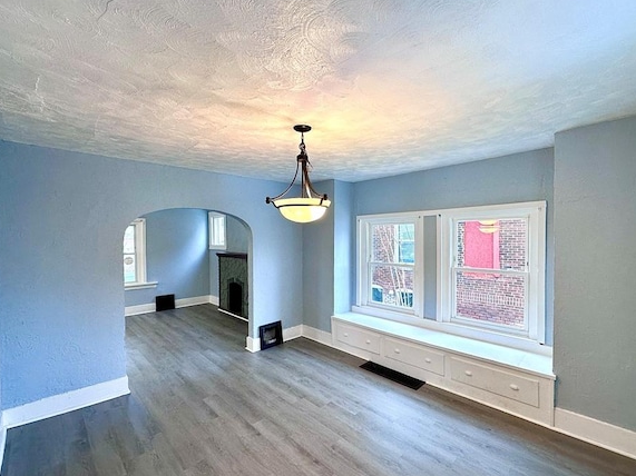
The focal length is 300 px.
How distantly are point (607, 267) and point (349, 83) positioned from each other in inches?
94.0

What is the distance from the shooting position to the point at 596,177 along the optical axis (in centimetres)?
230

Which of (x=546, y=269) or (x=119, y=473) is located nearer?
(x=119, y=473)

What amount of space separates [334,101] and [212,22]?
33.8 inches

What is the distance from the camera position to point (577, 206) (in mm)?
2387

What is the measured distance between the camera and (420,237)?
3.95 m

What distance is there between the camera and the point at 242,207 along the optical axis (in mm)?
4302

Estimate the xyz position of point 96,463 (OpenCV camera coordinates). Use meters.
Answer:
(-1.64, 1.68, 2.29)

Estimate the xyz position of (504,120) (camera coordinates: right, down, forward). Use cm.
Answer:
(139, -87, 222)

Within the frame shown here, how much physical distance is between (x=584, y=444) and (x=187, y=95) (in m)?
3.82

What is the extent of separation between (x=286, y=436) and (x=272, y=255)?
102 inches

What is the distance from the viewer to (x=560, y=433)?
242cm

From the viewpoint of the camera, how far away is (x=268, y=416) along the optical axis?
9.22ft

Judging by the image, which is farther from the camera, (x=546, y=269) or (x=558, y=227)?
(x=546, y=269)

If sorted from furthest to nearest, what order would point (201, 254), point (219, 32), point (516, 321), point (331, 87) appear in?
point (201, 254) > point (516, 321) > point (331, 87) > point (219, 32)

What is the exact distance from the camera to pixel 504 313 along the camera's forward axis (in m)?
3.24

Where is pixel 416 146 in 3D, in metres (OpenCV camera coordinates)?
(0.94, -0.87, 2.87)

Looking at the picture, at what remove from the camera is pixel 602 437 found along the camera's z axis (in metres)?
2.24

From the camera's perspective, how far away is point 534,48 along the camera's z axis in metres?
1.35

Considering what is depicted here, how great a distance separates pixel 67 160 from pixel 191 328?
11.4 feet

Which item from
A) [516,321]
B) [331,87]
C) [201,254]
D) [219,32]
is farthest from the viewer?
[201,254]

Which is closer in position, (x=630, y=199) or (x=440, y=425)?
(x=630, y=199)

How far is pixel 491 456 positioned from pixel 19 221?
4427mm
